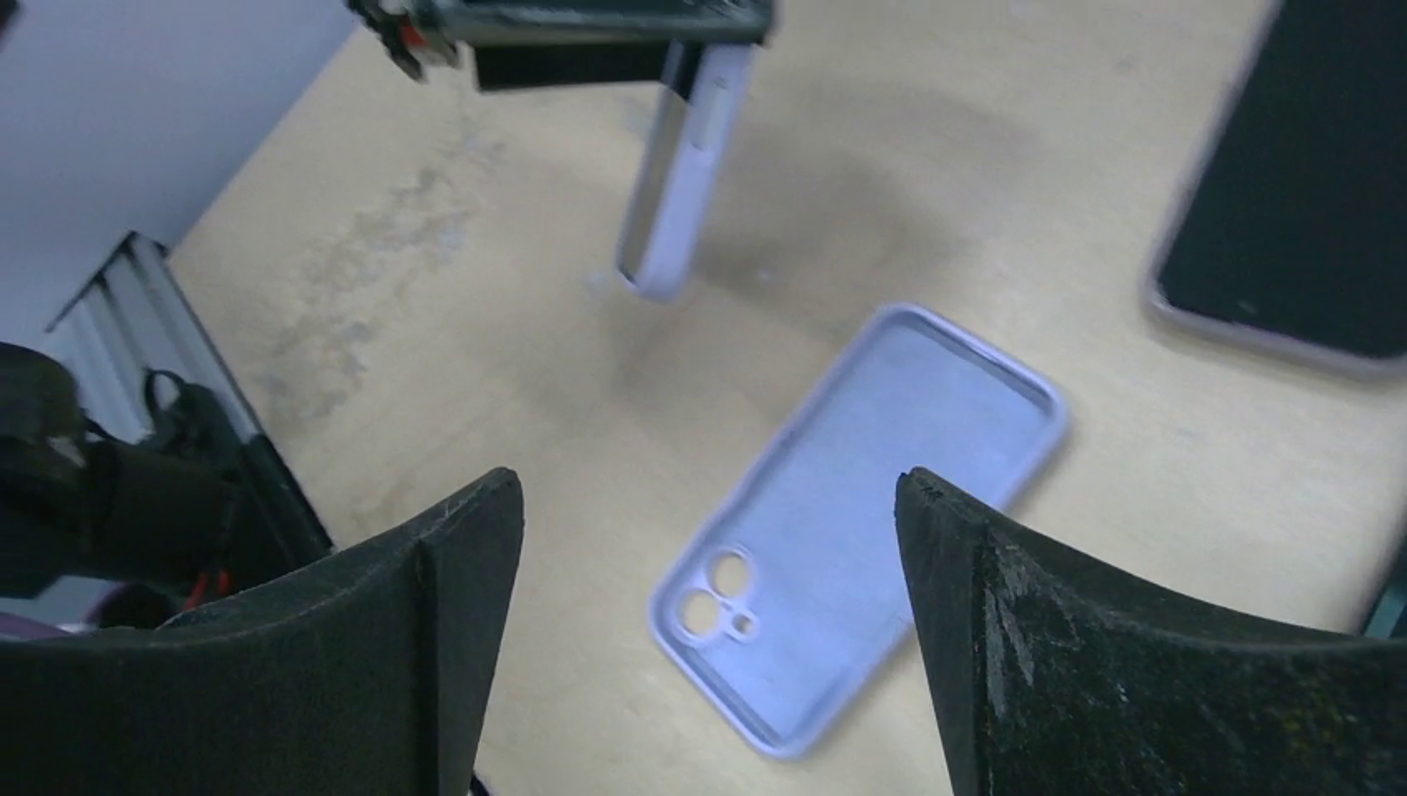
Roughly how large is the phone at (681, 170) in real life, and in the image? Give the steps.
Real size: about 6.7 cm
Opposite edges: (649, 297), (714, 45)
Size in the image = sqrt((714 - 649)^2 + (297 - 45)^2) = 260 px
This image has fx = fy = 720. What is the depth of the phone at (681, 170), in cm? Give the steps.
Distance = focal length * real size / size in the image = 720 * 6.7 / 260 = 18.6 cm
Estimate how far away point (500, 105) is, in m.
0.412
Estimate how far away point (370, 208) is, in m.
0.429
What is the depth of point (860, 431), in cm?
25.8
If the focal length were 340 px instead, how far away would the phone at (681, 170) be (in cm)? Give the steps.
Distance = focal length * real size / size in the image = 340 * 6.7 / 260 = 8.8 cm
